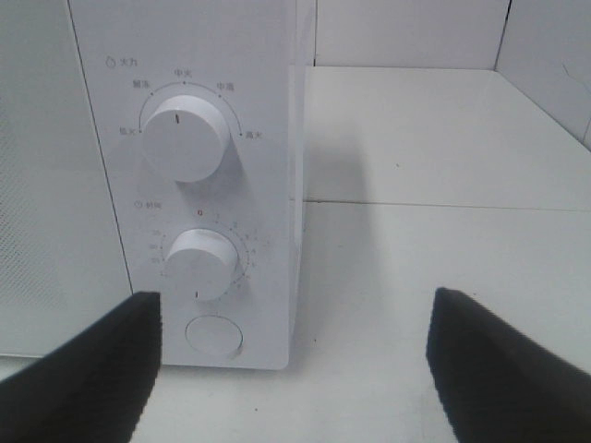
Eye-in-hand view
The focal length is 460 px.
How far forward until the jaws are level with the microwave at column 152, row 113, in millimetres?
Answer: 119mm
what's the in-plane offset to the microwave from the tool tip's line
I need it in millimetres.
Answer: 65mm to the left and 34mm up
